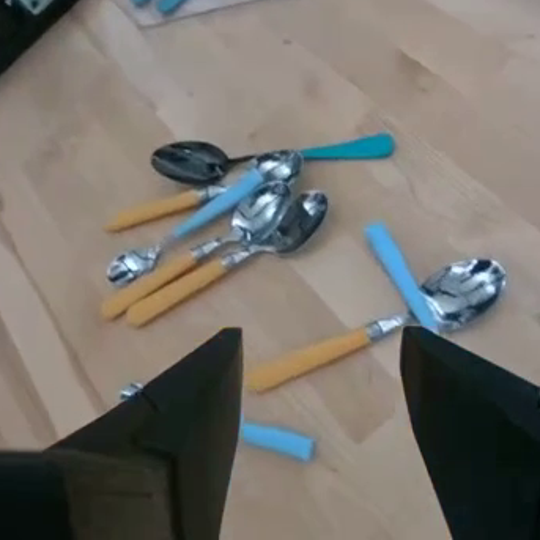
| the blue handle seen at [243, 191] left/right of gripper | left |
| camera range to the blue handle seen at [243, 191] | 41.2 centimeters |
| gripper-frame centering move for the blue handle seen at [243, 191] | left by 3.4 centimeters; down by 3.8 centimeters |
